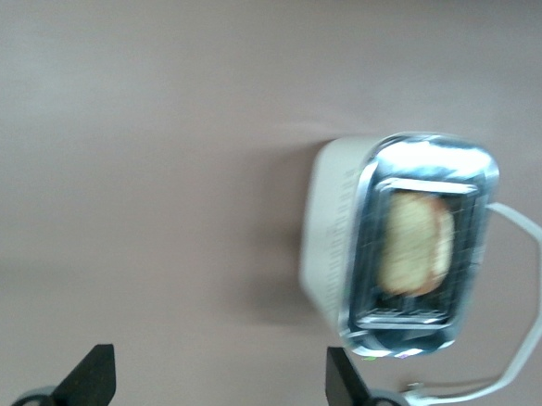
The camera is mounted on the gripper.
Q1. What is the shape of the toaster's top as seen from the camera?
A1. A rounded rectangle

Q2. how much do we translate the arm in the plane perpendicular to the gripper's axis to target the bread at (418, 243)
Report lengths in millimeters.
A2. 195 millimeters to the right, 14 millimeters up

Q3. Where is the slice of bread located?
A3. The slice of bread is in the slot of the toaster.

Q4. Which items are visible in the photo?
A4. A toaster, a slice of bread, a white cord, and two black gripper fingers are visible on or above a plain surface.

